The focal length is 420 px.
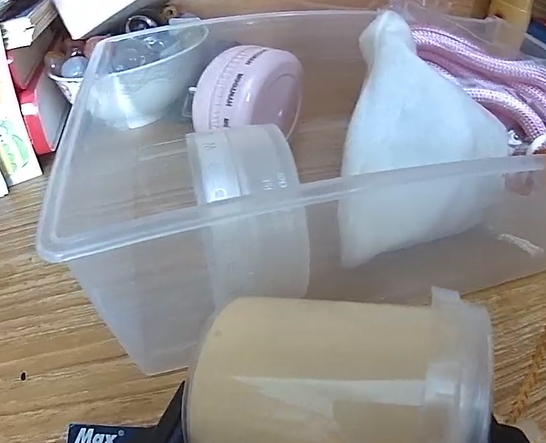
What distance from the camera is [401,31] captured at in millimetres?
152

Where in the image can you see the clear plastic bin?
[260, 207]

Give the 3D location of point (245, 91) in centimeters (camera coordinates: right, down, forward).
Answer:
(-1.3, -5.8, 18.2)

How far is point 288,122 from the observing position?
0.214 metres

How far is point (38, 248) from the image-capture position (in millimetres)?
90

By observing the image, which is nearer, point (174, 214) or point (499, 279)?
point (174, 214)

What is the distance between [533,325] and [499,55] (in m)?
0.149

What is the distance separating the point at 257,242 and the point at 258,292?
2.4 cm

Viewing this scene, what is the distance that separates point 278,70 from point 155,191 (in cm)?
8.9

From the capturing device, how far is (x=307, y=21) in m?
0.217

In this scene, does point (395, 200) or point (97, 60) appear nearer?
point (395, 200)

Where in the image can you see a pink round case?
(254, 90)

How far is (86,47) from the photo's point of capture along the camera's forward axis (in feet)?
0.724

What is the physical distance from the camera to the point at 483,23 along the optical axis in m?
0.237

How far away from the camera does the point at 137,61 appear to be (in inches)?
8.43

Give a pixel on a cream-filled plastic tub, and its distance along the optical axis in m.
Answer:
(335, 406), 0.074 m

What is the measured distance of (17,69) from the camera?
0.195 m

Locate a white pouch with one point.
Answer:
(410, 158)

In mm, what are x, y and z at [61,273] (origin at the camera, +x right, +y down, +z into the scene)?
(-100, 21, 181)

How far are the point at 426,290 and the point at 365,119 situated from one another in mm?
70

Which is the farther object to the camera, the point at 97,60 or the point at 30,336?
the point at 97,60
